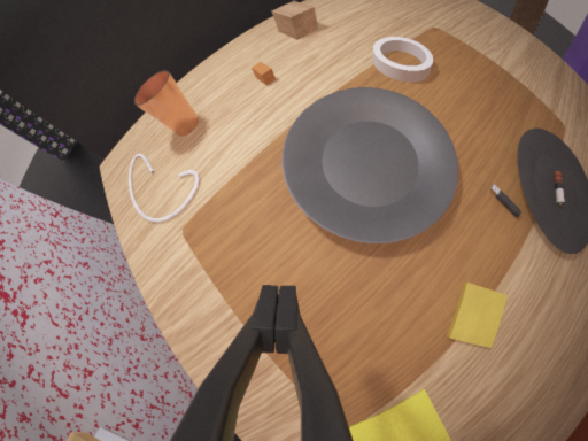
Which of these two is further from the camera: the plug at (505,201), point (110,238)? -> point (110,238)
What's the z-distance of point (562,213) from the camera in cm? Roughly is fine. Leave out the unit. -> 19
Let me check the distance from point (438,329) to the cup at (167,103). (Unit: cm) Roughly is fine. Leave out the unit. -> 44
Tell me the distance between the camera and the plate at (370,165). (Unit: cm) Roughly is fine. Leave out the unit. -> 27
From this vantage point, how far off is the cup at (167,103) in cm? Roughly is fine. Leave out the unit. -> 28
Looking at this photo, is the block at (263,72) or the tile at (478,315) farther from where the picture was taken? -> block
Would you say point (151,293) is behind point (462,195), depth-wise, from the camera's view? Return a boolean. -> True
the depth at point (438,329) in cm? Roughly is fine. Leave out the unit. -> 21
